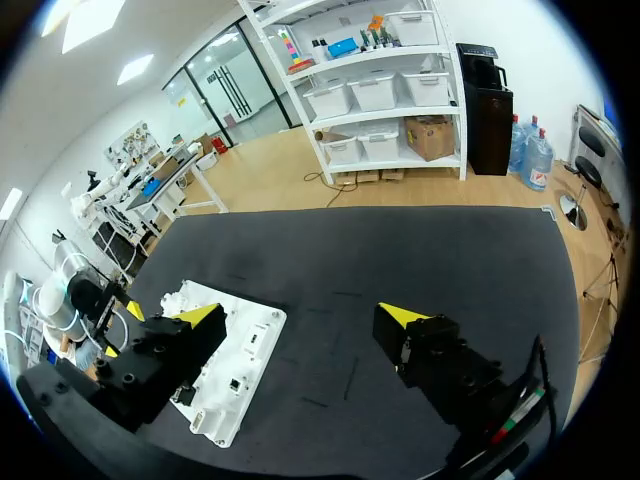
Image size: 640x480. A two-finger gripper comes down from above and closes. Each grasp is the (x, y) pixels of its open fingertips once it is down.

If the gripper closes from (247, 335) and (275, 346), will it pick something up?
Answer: Yes

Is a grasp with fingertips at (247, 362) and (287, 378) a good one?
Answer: No

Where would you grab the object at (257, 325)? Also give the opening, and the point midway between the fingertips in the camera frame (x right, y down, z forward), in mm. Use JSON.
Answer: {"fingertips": [[252, 365], [270, 316]], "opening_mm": 82, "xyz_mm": [-68, 153, 273]}

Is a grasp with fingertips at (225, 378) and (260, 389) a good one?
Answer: Yes

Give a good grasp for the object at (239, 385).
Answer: [[231, 372], [249, 400]]

